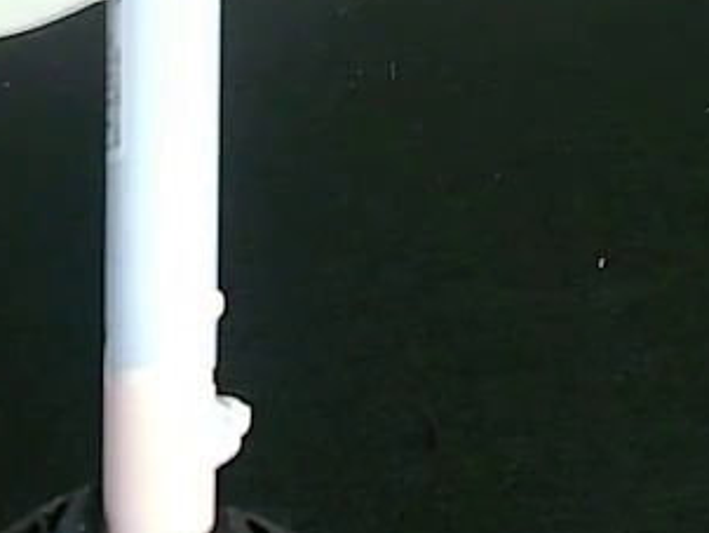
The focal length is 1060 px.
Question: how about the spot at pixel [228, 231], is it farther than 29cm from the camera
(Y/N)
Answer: Y

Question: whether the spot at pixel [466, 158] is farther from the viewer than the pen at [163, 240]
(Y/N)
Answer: Y

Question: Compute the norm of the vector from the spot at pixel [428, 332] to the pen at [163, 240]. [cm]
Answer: 26.8

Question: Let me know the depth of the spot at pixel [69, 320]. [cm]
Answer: 38.9

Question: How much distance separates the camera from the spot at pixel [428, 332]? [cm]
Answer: 39.6

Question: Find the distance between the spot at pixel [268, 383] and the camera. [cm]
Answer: 38.4

